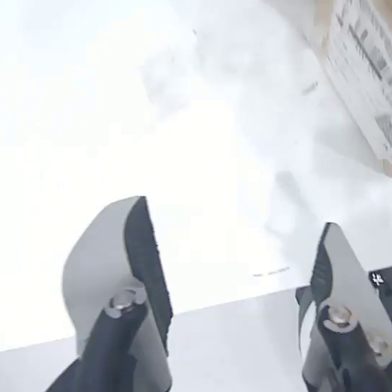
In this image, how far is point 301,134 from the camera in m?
0.261

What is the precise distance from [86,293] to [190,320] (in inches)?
37.80

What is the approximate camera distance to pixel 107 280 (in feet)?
0.326

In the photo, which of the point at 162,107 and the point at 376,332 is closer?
the point at 376,332

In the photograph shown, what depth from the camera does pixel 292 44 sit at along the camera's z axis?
25.4 centimetres

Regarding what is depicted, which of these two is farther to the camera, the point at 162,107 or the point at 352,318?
the point at 162,107

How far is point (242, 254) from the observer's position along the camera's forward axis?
0.287 m

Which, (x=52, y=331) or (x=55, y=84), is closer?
(x=55, y=84)

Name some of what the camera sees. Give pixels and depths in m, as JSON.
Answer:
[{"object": "white counter", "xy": [1, 99], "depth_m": 0.324}]

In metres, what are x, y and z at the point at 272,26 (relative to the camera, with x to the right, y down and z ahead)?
(0.055, -0.123, 0.256)

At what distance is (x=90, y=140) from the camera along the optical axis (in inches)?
12.09

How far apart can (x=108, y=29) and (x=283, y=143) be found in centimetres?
16.3

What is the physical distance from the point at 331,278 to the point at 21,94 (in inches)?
12.16

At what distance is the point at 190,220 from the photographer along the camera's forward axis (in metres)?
0.294

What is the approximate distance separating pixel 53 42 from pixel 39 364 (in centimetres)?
115.1

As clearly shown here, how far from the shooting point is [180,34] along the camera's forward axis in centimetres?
27.4

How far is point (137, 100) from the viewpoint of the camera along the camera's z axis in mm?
291

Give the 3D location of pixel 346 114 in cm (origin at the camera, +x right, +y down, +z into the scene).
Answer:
(11.0, -6.1, 25.0)
